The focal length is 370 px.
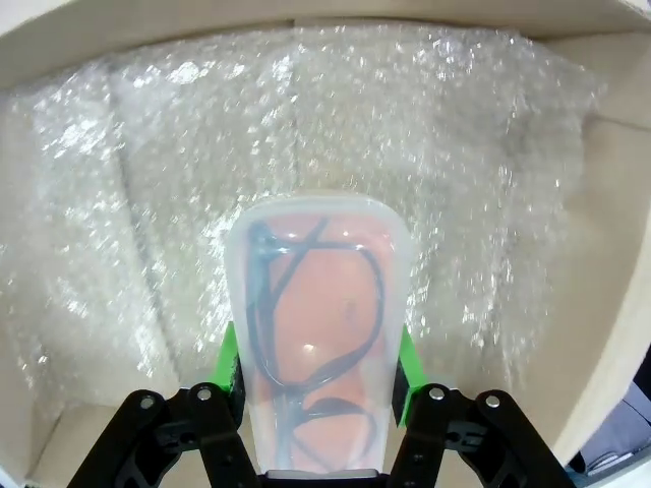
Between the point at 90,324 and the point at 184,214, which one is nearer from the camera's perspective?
the point at 184,214

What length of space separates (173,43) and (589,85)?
186 mm

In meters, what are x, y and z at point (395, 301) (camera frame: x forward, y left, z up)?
(0.122, -0.023, -0.017)

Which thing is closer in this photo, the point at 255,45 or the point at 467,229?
the point at 255,45

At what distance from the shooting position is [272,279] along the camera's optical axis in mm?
119

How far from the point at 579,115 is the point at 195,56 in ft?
0.574

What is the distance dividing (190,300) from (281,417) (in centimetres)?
10.5

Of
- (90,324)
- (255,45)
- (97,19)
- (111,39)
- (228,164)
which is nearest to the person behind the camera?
(97,19)

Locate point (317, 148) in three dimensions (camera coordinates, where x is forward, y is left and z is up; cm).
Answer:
(17.2, 0.4, 4.9)

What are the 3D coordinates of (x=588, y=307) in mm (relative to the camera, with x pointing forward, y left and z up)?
(135, -118, -25)

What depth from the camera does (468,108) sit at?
161 millimetres

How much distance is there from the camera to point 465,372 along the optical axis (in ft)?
0.769

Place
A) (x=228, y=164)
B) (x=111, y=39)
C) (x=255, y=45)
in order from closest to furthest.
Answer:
(x=111, y=39) → (x=255, y=45) → (x=228, y=164)

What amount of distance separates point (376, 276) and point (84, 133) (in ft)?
0.550

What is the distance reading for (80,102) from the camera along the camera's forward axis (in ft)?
0.504

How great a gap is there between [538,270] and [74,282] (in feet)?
0.895

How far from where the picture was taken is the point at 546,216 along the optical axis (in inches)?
6.13

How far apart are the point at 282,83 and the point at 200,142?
4.9 centimetres

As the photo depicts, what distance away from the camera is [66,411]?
24.0 cm

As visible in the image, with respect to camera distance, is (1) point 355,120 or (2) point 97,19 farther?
(1) point 355,120

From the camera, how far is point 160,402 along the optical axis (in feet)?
0.306

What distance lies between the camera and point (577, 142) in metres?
0.129

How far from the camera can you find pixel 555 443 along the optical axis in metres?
0.152
